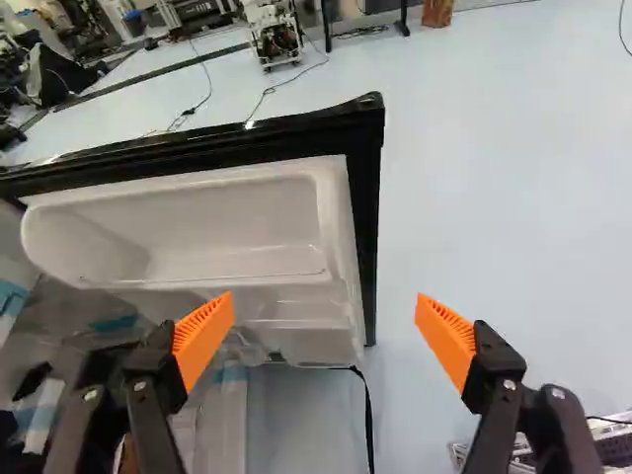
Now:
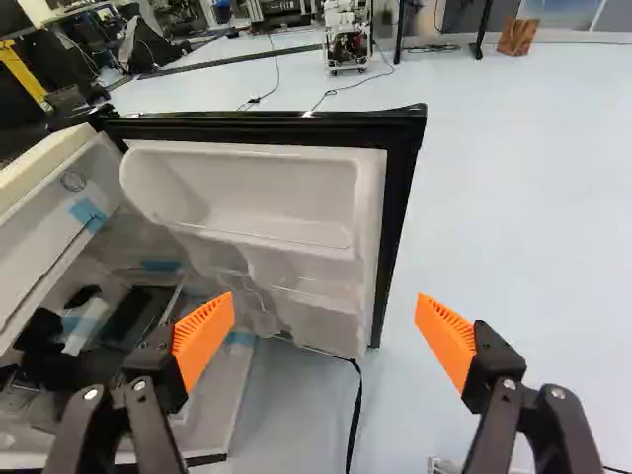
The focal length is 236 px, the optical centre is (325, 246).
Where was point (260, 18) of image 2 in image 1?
[177, 24]
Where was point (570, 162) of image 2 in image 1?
[510, 122]
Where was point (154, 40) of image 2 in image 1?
[64, 67]
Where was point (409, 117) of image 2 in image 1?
[364, 111]
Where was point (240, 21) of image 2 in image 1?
[157, 30]
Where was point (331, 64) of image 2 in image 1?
[263, 61]
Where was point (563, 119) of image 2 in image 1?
[495, 82]
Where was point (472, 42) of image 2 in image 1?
[397, 20]
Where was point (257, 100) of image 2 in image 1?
[192, 111]
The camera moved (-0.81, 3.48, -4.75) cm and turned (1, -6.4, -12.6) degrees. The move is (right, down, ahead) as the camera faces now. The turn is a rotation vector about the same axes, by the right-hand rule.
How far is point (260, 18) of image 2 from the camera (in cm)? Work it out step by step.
In image 1: (177, 24)
Lens distortion: too large to triangulate
Depth ≈ 468.6 cm
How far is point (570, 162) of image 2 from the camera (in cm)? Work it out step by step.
In image 1: (510, 122)
Lens distortion: too large to triangulate
Depth ≈ 138.6 cm
